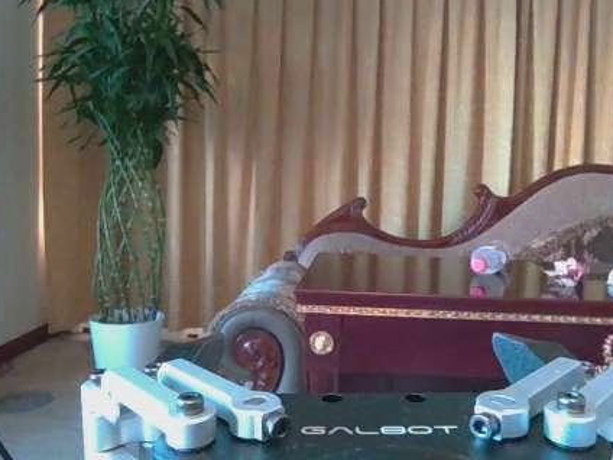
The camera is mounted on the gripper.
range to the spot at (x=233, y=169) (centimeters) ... 321.1
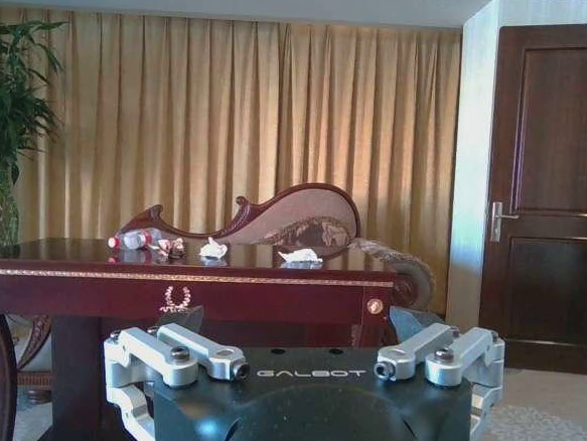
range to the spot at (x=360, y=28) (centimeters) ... 320.0
